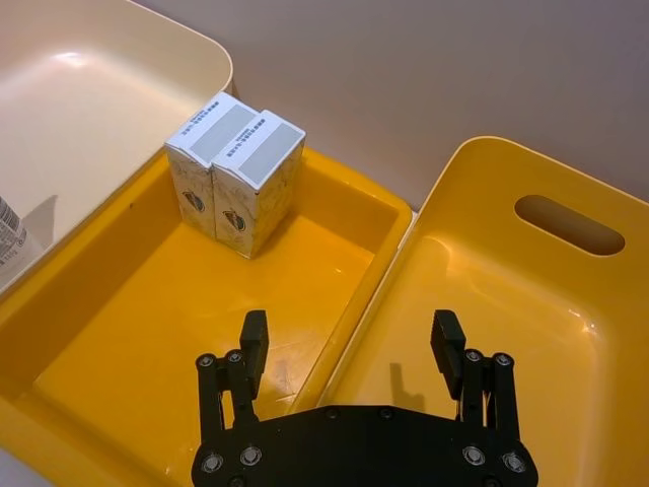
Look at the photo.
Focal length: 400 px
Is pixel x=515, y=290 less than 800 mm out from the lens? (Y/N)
Y
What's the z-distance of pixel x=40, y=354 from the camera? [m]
Roughly 0.256 m.
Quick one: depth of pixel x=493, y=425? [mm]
That's 129 mm.
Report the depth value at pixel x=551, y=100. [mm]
Maybe 245 mm.
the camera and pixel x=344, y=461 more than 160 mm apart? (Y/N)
N
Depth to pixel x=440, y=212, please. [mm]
About 342 mm from the camera.
